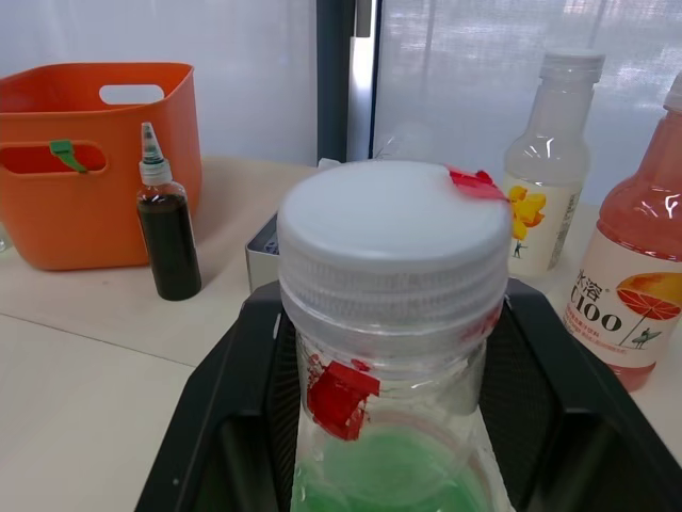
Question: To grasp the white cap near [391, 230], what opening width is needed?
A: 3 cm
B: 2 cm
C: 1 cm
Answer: A: 3 cm

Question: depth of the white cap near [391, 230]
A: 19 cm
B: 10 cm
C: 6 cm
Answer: C: 6 cm

